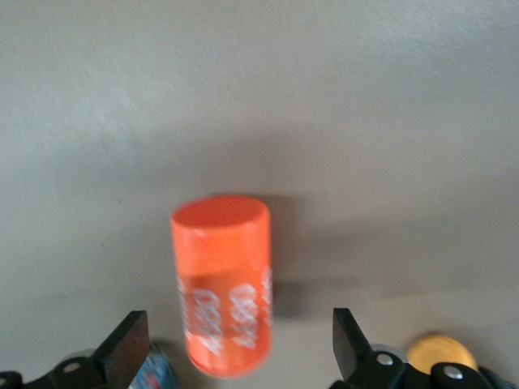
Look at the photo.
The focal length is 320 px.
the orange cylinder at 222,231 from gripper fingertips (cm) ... 6
